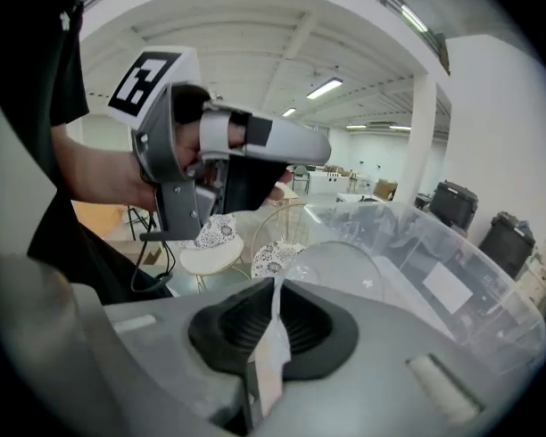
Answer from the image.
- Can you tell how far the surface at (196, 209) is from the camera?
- 97 millimetres
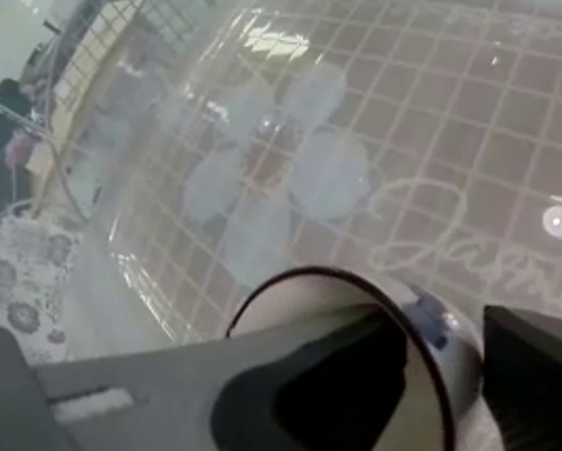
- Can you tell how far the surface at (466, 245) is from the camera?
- 151 millimetres
